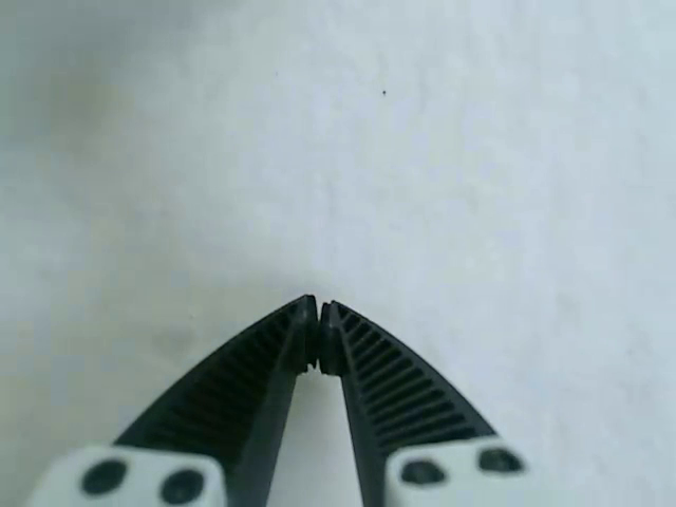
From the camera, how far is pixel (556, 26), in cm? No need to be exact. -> around 14 centimetres
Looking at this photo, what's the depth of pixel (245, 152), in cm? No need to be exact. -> around 15 centimetres
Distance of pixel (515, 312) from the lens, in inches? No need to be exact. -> around 5 inches
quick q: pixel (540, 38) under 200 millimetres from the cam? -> yes
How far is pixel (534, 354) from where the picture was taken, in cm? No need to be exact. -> around 14 centimetres
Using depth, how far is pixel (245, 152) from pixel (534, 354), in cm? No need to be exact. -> around 10 centimetres
